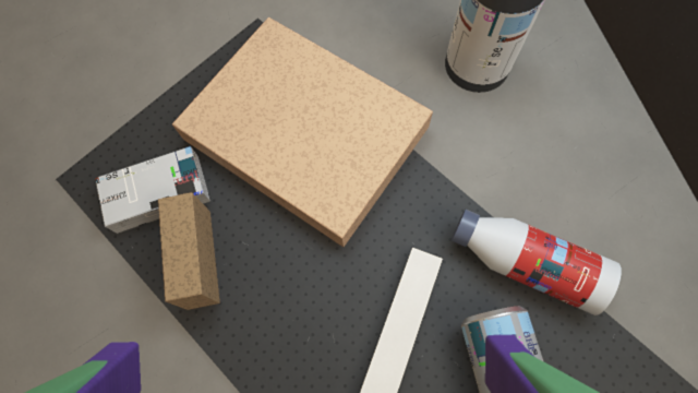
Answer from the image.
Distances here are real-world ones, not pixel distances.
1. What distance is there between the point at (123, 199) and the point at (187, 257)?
3.9 inches
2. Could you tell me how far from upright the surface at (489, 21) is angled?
0°
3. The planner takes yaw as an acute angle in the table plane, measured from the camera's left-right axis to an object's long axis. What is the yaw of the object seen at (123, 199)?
20°
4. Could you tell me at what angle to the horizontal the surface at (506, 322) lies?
3°
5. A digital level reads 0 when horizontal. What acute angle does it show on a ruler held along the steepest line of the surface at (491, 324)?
22°
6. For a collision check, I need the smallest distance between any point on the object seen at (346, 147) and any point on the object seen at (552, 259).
2.8 inches
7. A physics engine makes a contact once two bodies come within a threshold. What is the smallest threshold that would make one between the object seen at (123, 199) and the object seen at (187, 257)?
0.2 inches
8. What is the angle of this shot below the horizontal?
70°
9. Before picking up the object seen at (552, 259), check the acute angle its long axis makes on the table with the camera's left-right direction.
26°
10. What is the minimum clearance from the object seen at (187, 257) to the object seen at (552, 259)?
8.2 inches
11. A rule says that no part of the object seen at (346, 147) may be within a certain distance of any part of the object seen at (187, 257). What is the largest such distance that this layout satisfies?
1.7 inches
